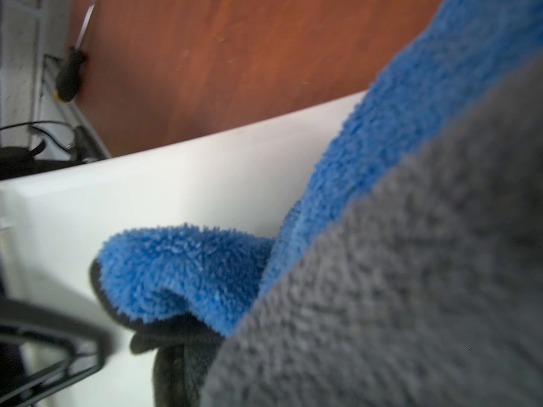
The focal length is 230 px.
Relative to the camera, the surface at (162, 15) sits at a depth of 8.6 inches.
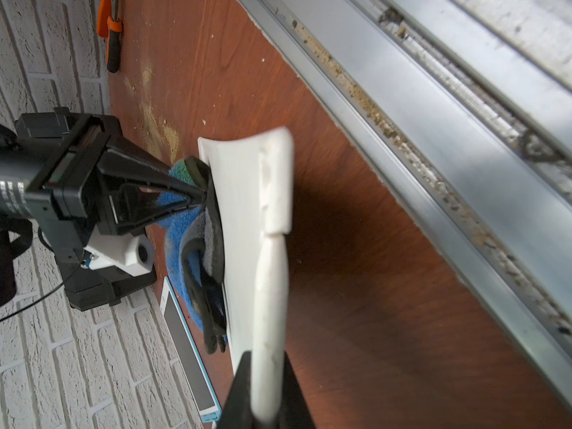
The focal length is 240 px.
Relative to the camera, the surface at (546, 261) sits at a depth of 3.8 inches.
